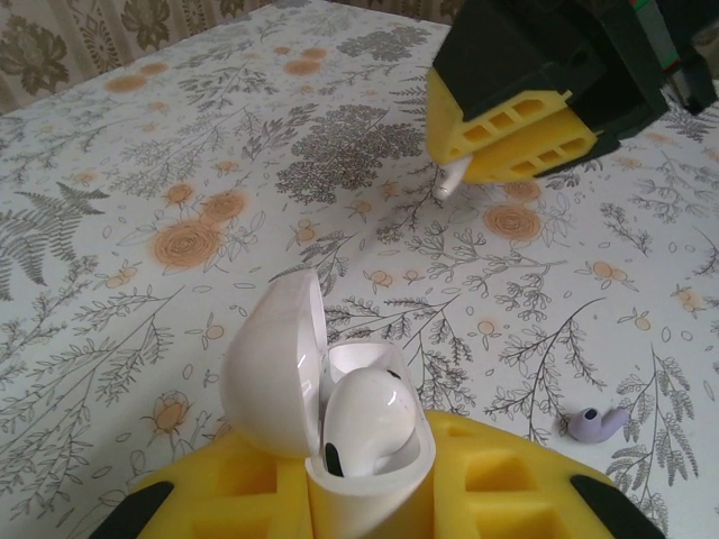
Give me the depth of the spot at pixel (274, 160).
approx. 35.3 cm

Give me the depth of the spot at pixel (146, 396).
approx. 21.2 cm

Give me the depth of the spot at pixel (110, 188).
approx. 32.6 cm

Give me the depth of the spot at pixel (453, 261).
approx. 27.7 cm

